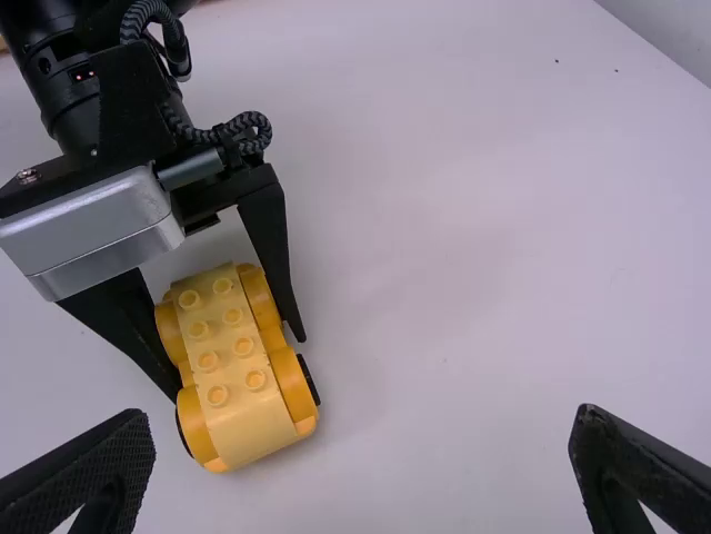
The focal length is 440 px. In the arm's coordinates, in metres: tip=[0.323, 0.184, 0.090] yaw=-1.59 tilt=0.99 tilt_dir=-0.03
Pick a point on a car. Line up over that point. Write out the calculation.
Car: at (239, 362)
Where the gripper would land: (358, 485)
Offset right in the image ≈ -0.052 m
Offset up in the image ≈ 0.045 m
Image right, in the arm's axes = (cos(yaw), sin(yaw)) = (cos(-1.59), sin(-1.59)) = (-0.019, -1.000)
Image up, in the arm's axes = (-sin(yaw), cos(yaw)) = (1.000, -0.019)
Move = offset right × image right + offset up × image up = -0.052 × (-0.019, -1.000) + 0.045 × (1.000, -0.019) = (0.046, 0.051) m
New position = tip + move = (0.323, 0.184) + (0.046, 0.051) = (0.369, 0.235) m
Distance to move = √(0.046² + 0.051²) = 0.069 m
Lined up before moving (within 0.02 m)? 0.069 ≥ 0.02, so no
